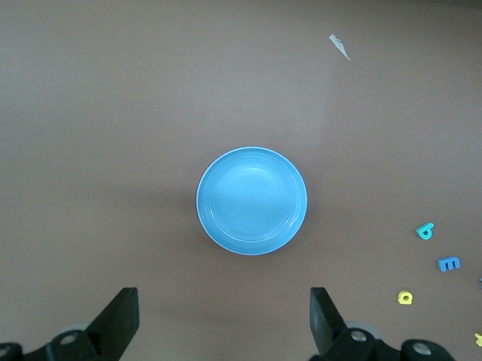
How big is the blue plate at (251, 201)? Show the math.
Physical size ≈ 19.5 cm
Opposite edges: (213, 239), (290, 162)
Size in the image = sqrt((290 - 213)^2 + (239 - 162)^2) = 109 px
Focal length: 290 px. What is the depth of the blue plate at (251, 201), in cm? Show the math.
Distance from the camera = focal length * physical size / size in the image = 290 * 19.5 / 109 = 51.9 cm
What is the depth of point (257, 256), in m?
0.56
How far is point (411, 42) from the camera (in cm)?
50.7
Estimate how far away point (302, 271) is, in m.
0.57
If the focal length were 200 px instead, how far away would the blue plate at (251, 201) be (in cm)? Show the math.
Distance from the camera = focal length * physical size / size in the image = 200 * 19.5 / 109 = 35.8 cm
